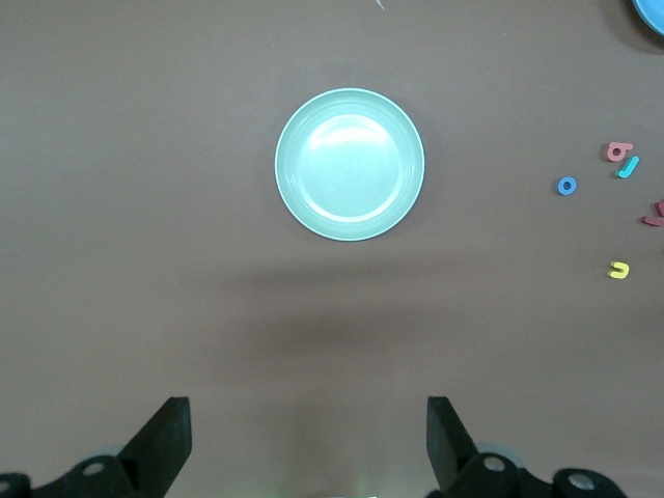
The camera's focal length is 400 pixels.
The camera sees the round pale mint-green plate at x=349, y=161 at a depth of 55.0 centimeters.
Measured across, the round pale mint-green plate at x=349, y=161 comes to 19.8 centimeters.
